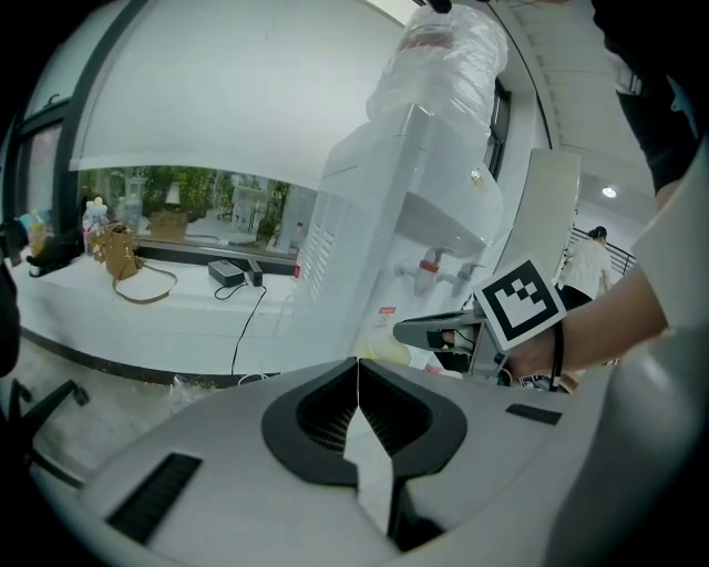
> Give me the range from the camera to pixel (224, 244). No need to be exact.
Approximately 0.66m.
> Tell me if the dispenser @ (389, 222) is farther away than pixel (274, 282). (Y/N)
N
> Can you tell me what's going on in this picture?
A fisheye view from behind a gripper's closed black jaws shows an indoor room with a white appliance by a window ledge, a person's arm beside a second gripper with a black-and-white marker, and someone in a pale top in the background.
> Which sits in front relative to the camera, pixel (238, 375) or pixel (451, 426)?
Pixel (451, 426) is in front.
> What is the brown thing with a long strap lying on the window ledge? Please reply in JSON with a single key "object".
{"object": "handbag"}
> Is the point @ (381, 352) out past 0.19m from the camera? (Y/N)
Y
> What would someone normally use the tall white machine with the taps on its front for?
It is normally used for dispensing drinking water.
